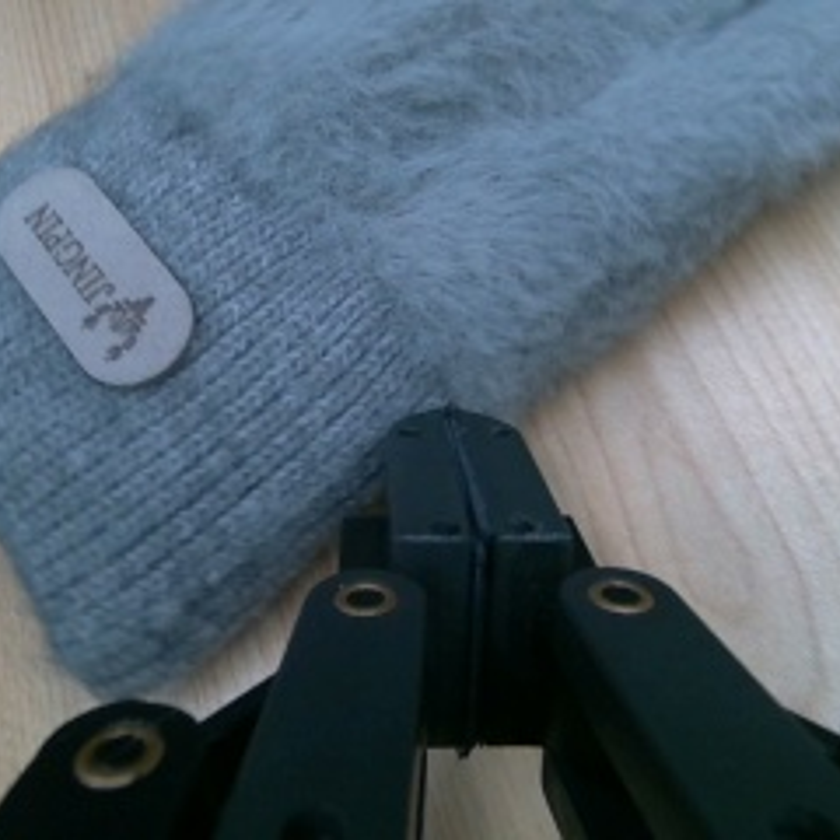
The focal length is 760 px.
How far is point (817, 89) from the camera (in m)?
0.123
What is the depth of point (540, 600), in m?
0.075
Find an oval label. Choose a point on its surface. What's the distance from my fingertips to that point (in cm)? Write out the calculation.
Where the fingertips would meet: pixel (443, 478), depth ≈ 11.2 cm
Oval label: pixel (99, 285), depth ≈ 12.7 cm
Forward = object depth - fingertip depth = 12.7 - 11.2 = 1.5 cm
Right of the fingertips ≈ -5.6 cm
Down from the fingertips ≈ -3.1 cm
Straight-line distance = sqrt(forward^2 + right^2 + down^2) = sqrt(1.5^2 + (-5.6)^2 + (-3.1)^2) = 6.6 cm
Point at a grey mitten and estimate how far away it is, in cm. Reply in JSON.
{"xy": [425, 183], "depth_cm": 13.1}
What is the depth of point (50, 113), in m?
0.158
